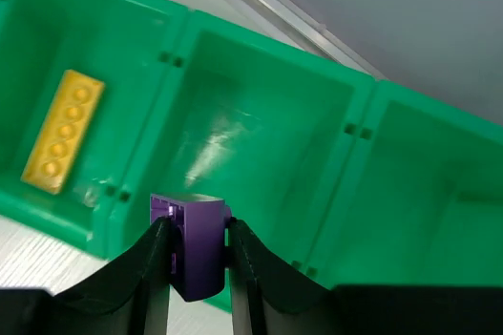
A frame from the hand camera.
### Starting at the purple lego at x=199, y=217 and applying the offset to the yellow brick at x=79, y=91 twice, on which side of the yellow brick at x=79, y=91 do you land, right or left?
left

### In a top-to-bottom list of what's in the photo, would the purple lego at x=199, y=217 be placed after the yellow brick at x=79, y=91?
yes

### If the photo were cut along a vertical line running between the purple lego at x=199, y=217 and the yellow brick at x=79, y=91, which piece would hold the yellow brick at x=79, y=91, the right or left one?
left

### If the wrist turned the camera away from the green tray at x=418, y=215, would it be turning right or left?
left

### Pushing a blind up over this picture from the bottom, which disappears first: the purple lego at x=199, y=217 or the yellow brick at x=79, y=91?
the purple lego

